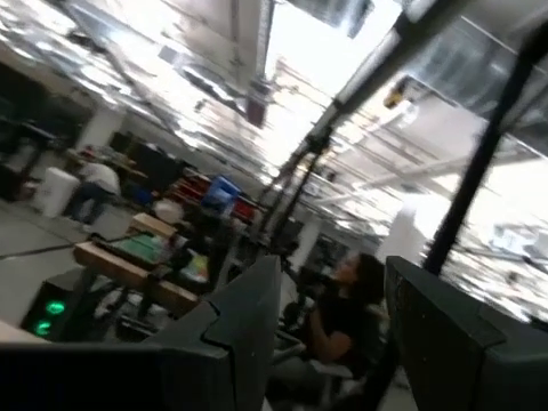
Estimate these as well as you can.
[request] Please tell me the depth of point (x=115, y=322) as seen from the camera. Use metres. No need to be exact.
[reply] 2.5
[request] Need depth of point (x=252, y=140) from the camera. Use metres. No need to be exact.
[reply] 5.3
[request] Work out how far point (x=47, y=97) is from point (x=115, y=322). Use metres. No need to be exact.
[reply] 4.0
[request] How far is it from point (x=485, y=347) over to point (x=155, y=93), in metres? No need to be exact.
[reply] 5.8
